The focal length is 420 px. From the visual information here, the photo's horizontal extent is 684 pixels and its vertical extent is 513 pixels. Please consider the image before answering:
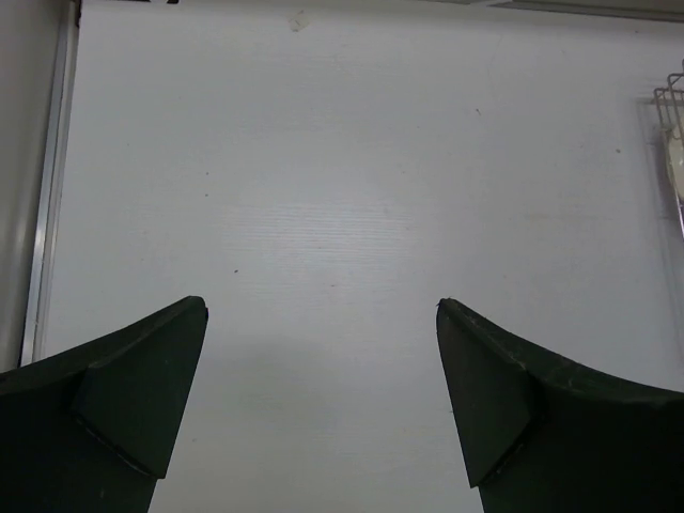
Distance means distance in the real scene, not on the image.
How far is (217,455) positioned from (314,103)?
0.42 metres

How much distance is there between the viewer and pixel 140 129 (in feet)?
1.60

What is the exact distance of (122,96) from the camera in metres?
0.49

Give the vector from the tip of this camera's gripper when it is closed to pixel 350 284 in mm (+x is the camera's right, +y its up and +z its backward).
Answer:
(24, -11, -334)

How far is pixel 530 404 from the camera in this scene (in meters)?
0.08

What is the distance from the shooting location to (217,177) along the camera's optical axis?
489 mm

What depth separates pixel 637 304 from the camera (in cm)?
52.5

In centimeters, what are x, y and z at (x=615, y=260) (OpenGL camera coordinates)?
(36.1, 0.0, -53.3)

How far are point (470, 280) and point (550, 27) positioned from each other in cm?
40.1

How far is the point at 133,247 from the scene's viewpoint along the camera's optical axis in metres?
0.46

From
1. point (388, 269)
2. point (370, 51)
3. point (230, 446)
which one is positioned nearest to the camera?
point (230, 446)

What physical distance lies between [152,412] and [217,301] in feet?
1.18

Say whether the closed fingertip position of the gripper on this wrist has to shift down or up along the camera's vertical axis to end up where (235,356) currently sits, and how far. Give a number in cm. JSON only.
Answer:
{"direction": "down", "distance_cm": 8.7}

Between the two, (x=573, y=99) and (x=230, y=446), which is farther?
(x=573, y=99)

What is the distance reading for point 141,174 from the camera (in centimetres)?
47.8

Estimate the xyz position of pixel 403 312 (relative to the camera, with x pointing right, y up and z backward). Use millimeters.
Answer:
(80, -60, -484)

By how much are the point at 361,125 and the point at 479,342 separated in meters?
0.46

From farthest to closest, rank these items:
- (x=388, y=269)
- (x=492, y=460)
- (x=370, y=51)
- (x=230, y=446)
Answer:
(x=370, y=51)
(x=388, y=269)
(x=230, y=446)
(x=492, y=460)

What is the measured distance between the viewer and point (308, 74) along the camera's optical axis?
53.2cm

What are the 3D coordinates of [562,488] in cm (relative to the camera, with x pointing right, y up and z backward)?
(3.9, -3.9, -7.0)

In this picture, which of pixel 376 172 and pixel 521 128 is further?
pixel 521 128

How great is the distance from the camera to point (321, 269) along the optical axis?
48.2 centimetres

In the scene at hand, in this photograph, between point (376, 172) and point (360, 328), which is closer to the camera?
point (360, 328)

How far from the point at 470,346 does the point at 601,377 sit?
0.04 meters

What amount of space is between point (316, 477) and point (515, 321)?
288mm

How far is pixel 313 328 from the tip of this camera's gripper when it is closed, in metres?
0.33

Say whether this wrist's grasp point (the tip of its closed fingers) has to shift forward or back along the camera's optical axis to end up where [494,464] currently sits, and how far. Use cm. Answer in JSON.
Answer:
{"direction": "back", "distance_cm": 5.5}
